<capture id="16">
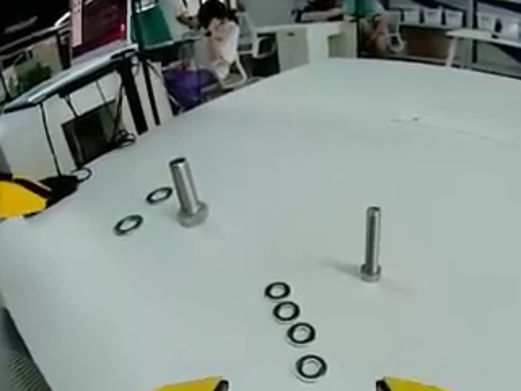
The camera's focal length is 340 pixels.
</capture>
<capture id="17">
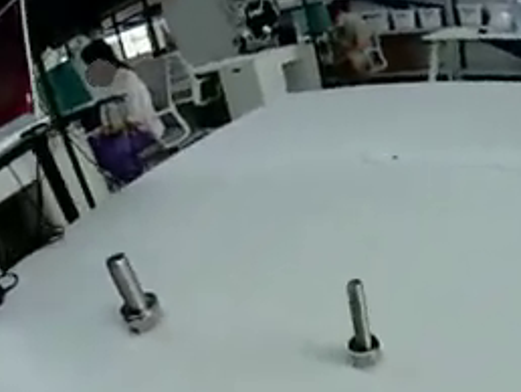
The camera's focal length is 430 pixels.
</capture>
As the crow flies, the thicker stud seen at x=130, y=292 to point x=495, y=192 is 15.2 inches.
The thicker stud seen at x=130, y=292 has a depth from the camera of 13.4 inches.
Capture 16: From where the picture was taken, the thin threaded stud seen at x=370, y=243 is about 9.2 inches away.
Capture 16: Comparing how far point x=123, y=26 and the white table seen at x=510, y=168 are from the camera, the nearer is the white table seen at x=510, y=168.
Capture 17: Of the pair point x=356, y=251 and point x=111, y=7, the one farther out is point x=111, y=7.
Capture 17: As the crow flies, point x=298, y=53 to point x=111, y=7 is 134.6 inches.
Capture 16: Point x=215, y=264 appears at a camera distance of 11.5 inches.
